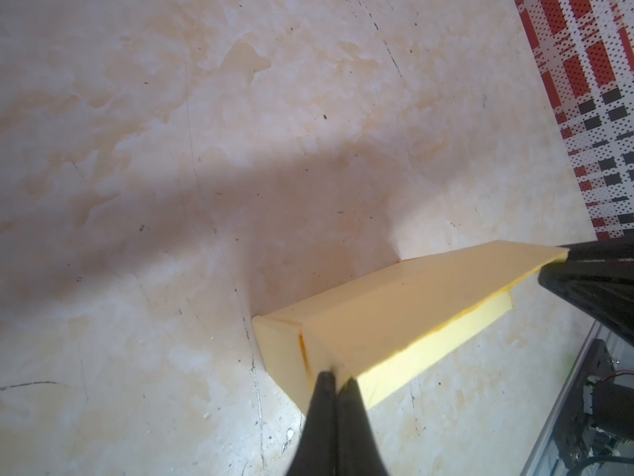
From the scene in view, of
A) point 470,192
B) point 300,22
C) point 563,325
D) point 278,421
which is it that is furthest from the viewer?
point 563,325

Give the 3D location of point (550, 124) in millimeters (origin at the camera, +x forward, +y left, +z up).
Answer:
(438, -410, 186)

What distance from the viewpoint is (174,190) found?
0.631 ft

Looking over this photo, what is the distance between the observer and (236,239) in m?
0.20

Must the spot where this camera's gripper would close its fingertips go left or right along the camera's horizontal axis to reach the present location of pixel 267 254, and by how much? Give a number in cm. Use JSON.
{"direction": "left", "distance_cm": 4.4}

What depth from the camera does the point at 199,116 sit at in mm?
204

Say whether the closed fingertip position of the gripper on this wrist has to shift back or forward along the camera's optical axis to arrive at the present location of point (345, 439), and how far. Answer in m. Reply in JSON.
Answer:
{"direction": "back", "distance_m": 0.030}

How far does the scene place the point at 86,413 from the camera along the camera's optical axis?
16.2 centimetres

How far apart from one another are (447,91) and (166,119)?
318 mm

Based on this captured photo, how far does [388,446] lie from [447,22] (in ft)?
1.55

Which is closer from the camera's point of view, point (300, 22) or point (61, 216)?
point (61, 216)

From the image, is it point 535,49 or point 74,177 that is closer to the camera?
point 74,177

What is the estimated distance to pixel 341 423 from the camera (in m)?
0.07

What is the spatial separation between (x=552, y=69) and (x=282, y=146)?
1.913 ft

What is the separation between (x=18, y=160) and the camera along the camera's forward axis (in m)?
0.16

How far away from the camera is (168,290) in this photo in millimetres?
185

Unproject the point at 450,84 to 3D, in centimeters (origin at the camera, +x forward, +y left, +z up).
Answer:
(33.3, -17.4, 18.5)

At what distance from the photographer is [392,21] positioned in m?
0.30

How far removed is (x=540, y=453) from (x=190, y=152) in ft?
1.68

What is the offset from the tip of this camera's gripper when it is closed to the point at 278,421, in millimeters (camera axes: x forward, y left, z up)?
(109, 34, -77)

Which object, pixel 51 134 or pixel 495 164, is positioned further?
pixel 495 164

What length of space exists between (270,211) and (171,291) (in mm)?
86

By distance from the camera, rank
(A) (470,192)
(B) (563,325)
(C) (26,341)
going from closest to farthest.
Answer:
(C) (26,341), (A) (470,192), (B) (563,325)

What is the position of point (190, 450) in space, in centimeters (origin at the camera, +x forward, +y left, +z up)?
(18.0, 8.1, -12.8)

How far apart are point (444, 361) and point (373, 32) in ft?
1.12

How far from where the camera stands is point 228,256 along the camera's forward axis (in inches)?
7.94

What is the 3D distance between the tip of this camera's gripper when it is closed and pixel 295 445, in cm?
15.0
